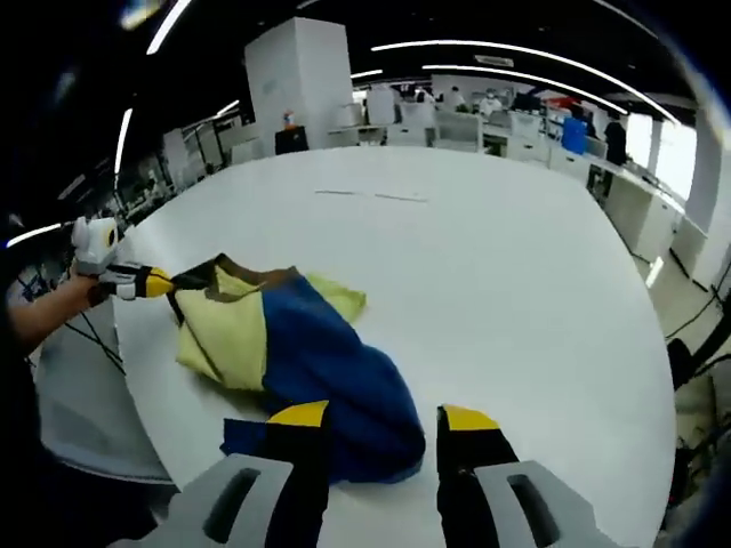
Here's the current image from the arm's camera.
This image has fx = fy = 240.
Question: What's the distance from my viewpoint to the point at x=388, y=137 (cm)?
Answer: 207.1 centimetres

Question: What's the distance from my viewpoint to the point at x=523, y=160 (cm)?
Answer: 163.2 centimetres

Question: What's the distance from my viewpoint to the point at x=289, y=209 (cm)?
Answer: 49.7 centimetres

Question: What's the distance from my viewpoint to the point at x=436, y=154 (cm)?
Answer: 77.2 centimetres

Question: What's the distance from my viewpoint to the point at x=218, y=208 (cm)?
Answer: 63.3 centimetres

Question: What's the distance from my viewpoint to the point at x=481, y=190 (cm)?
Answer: 48.8 centimetres

